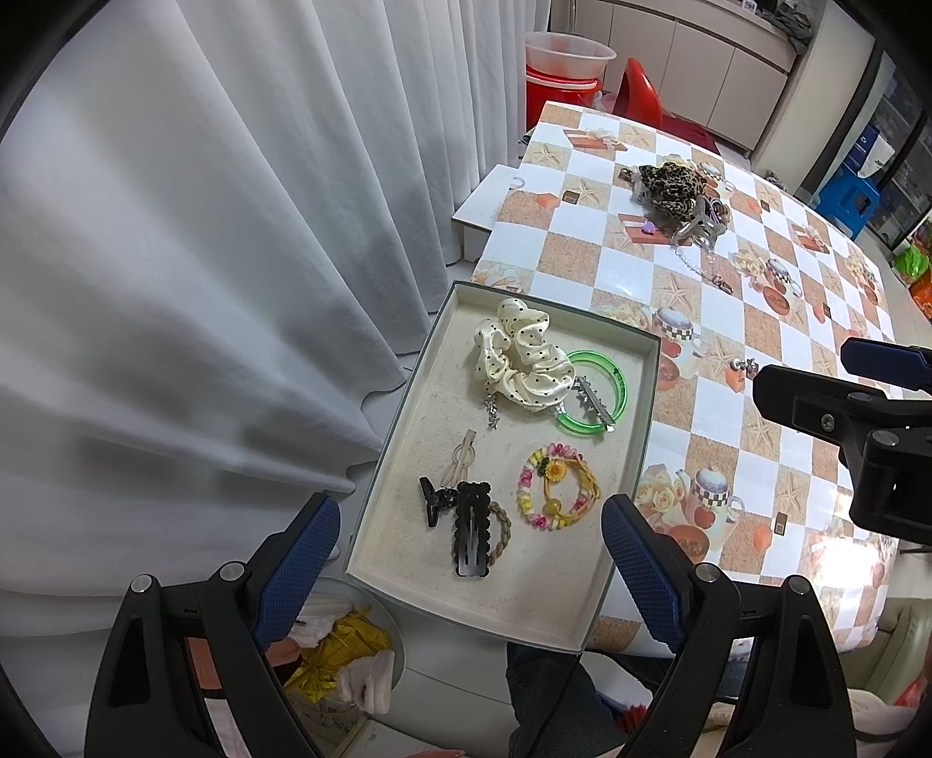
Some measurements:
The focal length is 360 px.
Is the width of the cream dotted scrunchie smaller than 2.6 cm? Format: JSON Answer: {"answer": false}
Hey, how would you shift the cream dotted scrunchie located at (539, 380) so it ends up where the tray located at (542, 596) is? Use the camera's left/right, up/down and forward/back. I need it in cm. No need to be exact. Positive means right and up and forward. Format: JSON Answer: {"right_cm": 0, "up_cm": -19, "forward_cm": -3}
